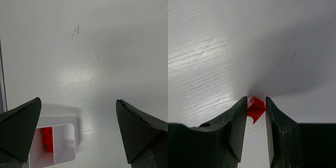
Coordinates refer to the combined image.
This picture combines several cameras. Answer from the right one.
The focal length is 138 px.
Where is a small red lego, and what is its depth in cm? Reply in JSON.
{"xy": [255, 108], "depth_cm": 14.3}
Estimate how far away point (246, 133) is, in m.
0.173
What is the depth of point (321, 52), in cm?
14.0
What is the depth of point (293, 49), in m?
0.138
